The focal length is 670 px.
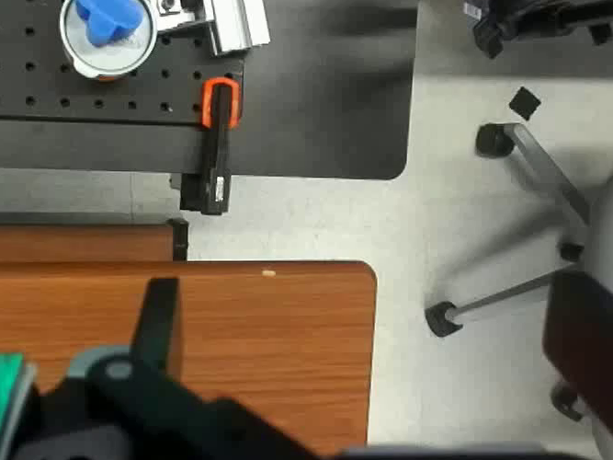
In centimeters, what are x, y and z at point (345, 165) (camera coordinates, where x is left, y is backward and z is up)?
(-3.3, -58.8, 5.6)

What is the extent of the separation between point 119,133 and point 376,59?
22.7 cm

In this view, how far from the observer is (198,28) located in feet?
1.723

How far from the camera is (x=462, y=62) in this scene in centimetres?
136.1

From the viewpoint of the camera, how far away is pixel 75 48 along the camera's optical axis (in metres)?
0.453

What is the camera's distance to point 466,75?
1.368m

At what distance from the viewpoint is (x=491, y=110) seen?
4.577 ft

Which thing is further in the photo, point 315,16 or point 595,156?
point 595,156

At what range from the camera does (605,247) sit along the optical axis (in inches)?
38.21

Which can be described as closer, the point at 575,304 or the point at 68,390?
the point at 68,390

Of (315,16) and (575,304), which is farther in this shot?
(315,16)

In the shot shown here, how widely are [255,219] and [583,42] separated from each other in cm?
77.5

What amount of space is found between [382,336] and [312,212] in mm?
297

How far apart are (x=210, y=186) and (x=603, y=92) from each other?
3.926 feet

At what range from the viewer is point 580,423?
5.126 feet

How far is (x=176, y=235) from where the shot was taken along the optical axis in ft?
3.914

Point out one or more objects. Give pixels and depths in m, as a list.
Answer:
- black bench [330,99]: 0.575 m

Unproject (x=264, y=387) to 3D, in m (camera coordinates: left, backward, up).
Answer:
(0.035, -0.544, -0.127)
